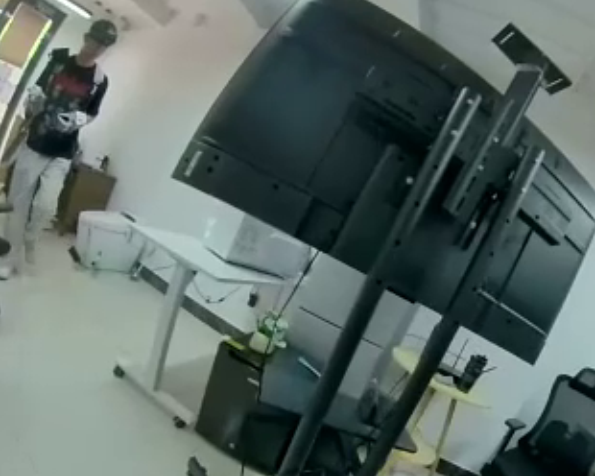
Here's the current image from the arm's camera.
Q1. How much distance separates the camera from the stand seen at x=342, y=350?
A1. 59.7 centimetres

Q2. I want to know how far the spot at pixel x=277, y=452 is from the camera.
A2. 110.1 centimetres

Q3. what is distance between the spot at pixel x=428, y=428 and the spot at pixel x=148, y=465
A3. 157.3 centimetres

